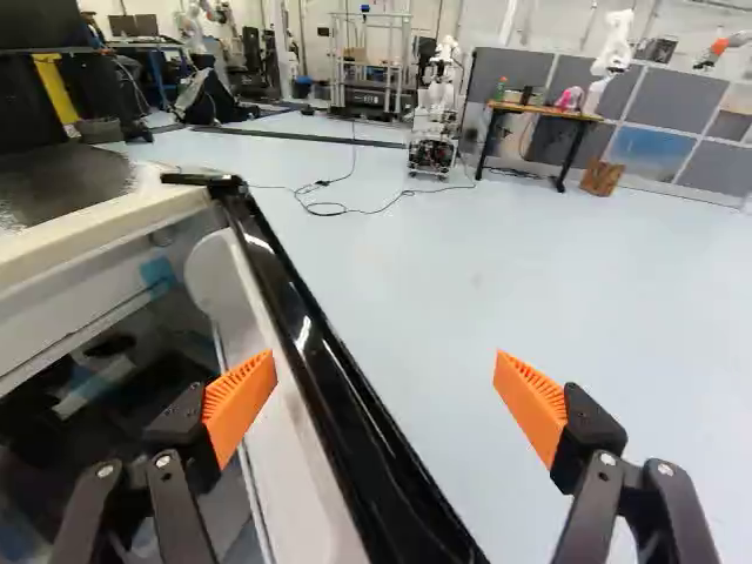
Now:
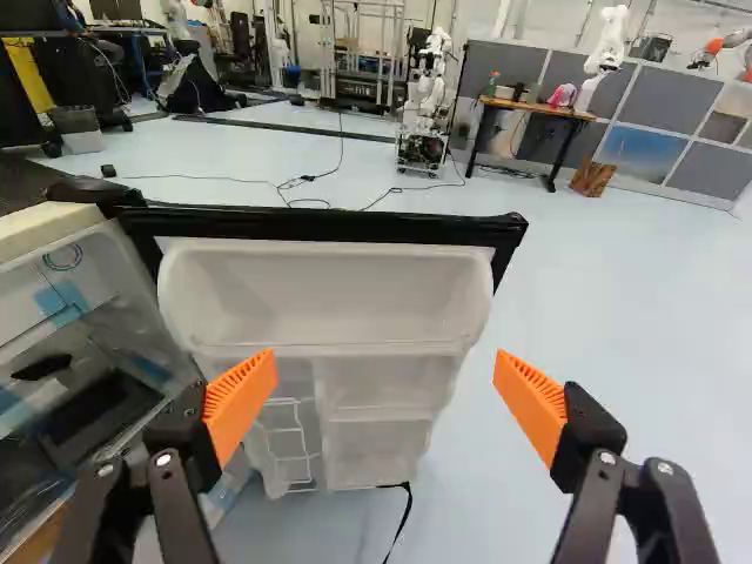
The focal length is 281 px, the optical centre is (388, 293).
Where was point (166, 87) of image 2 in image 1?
[184, 100]
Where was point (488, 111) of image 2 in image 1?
[496, 114]
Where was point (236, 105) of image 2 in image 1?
[250, 116]
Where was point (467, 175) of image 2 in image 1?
[476, 178]
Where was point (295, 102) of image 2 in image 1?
[305, 112]
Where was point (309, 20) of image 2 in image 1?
[318, 33]
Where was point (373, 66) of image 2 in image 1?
[380, 75]
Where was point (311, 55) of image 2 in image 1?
[320, 67]
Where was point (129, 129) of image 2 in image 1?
[150, 140]
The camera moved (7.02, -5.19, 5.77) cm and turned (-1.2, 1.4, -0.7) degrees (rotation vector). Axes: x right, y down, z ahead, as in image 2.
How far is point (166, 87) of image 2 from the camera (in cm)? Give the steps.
Match in image 1: (184, 100)
Lens distortion: small
With the camera's turn undone = (184, 100) rotated by (1.2, -1.4, 0.7) degrees = (173, 85)
Disparity in x = 173 − 166 = 7 px, too small to triangulate
Depth ≈ 390.8 cm
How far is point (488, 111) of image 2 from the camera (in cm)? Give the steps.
Match in image 1: (496, 114)
Lens distortion: small
With the camera's turn undone = (496, 114) rotated by (1.2, -1.4, 0.7) degrees = (492, 109)
Disparity in x = 492 − 488 = 4 px, too small to triangulate
Depth ≈ 315.4 cm
